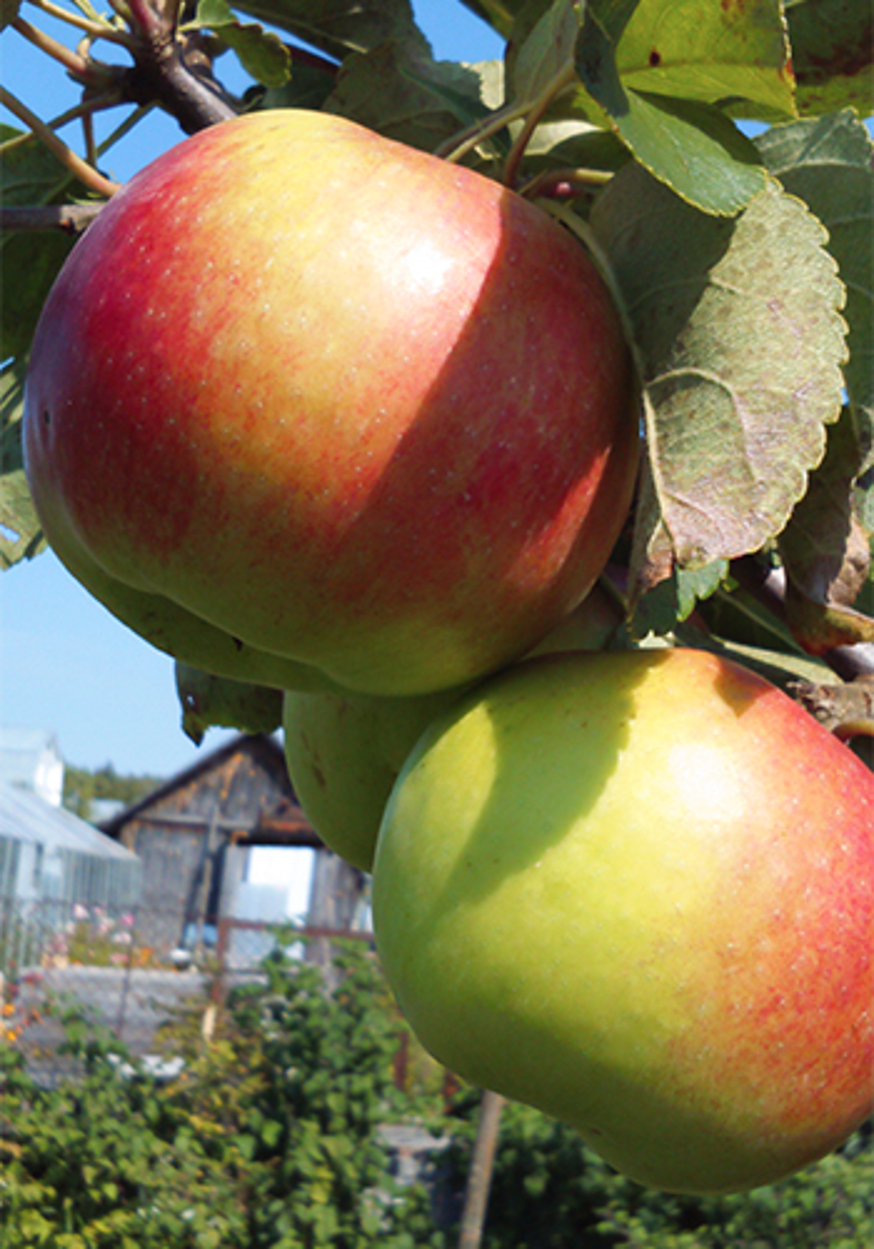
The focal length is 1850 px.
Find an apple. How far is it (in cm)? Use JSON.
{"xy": [330, 410], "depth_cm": 25.3}
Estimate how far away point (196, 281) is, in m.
0.26
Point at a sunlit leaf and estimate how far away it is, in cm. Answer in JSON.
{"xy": [722, 365], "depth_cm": 25.6}
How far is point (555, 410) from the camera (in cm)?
26.2
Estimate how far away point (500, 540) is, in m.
0.26
